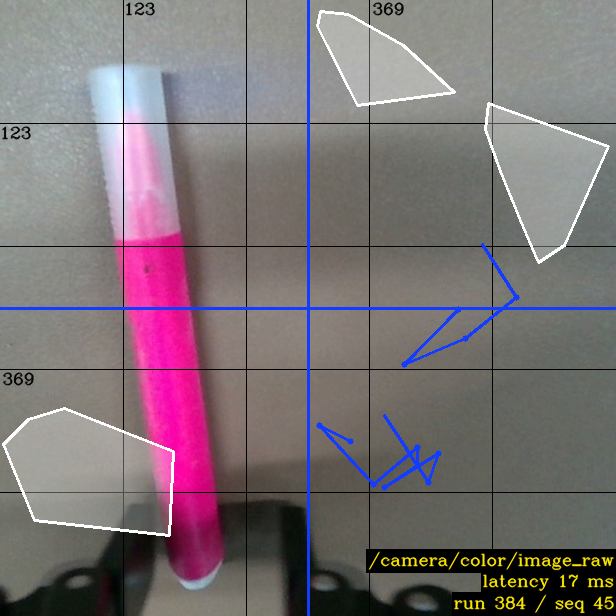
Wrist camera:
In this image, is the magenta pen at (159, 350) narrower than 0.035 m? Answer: yep
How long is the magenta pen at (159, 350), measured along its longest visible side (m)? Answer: 0.128
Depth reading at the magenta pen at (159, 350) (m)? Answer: 0.127
